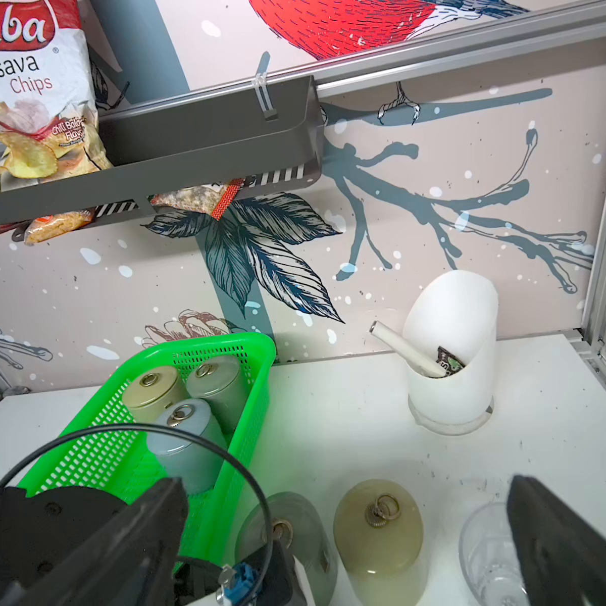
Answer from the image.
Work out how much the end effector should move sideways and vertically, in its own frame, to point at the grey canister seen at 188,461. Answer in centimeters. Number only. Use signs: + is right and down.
(-19, 27)
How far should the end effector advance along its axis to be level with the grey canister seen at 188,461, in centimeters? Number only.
23
